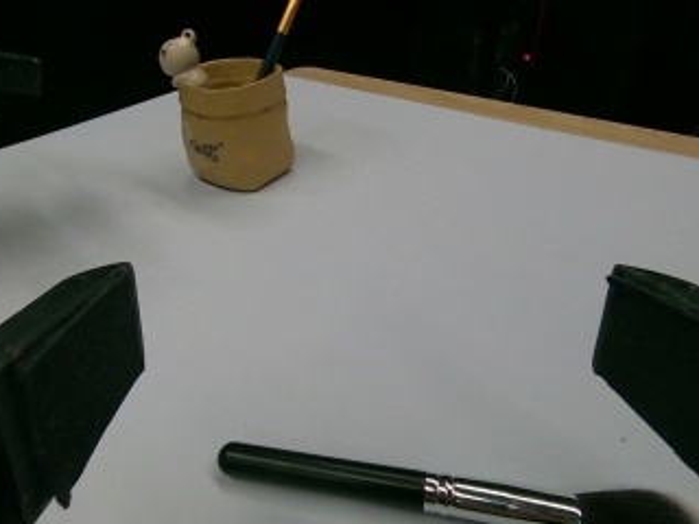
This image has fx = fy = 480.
camera range to the spot at <212, 201>: 13.2 in
depth difference (the spot at <241, 60> farther than the spot at <555, 498>): 7.8 in
the spot at <256, 287> camera distance: 10.1 in
the spot at <555, 498>–the spot at <586, 415> distance: 1.9 in
measured depth of the spot at <151, 496>: 6.5 in
camera depth of the spot at <586, 415>: 7.3 in
